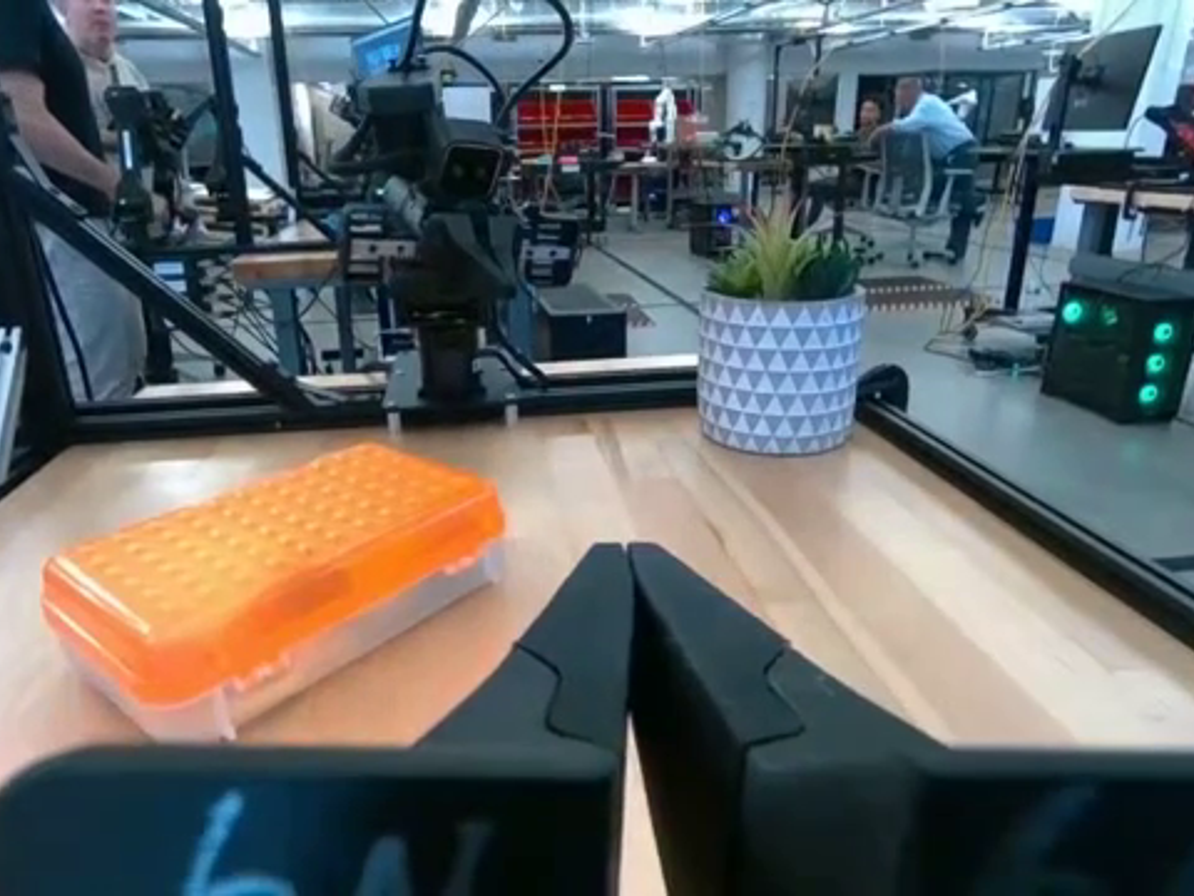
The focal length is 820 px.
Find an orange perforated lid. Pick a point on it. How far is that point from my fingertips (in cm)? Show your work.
Where the fingertips would meet: at (628, 589), depth ≈ 10.9 cm
Orange perforated lid: at (185, 598), depth ≈ 35.1 cm
Forward = object depth - fingertip depth = 35.1 - 10.9 = 24.2 cm
Right of the fingertips ≈ -16.9 cm
Down from the fingertips ≈ 4.5 cm
Total distance = √(forward² + right² + down²) = √(24.2² + (-16.9)² + 4.5²) = 29.9 cm
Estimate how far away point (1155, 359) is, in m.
2.826
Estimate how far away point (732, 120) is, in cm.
476.6
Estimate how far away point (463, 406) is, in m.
0.750
